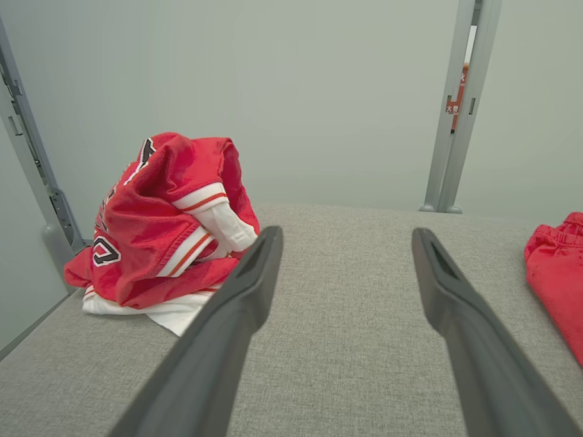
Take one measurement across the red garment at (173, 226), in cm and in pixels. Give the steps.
Real size ~ 18.1 cm
Edge pixels: (120, 305), (231, 141)
Apparent size = sqrt((231 - 120)**2 + (305 - 141)**2) = 198 px
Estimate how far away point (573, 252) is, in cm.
31.4
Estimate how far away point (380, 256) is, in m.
0.35
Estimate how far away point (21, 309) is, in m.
0.58
